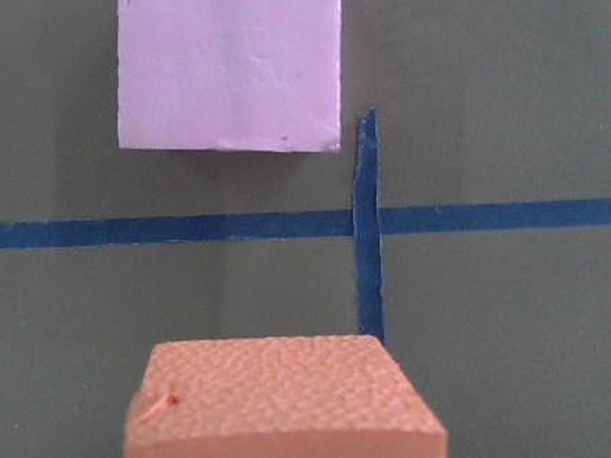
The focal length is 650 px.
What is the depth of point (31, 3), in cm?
23.6
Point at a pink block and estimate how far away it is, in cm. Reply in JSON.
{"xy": [232, 20], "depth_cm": 17.5}
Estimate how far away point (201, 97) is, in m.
0.176
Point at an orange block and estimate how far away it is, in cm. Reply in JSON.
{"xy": [328, 401], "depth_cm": 11.2}
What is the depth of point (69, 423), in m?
0.239
